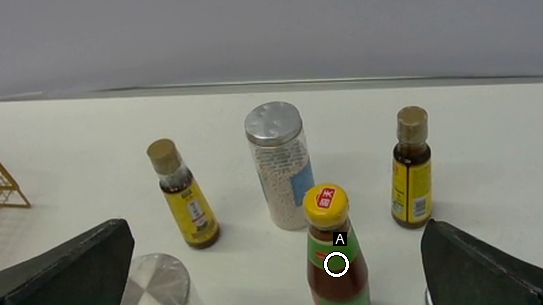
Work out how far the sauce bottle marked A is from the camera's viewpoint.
Roughly 37.8 cm
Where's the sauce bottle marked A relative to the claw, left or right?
Right
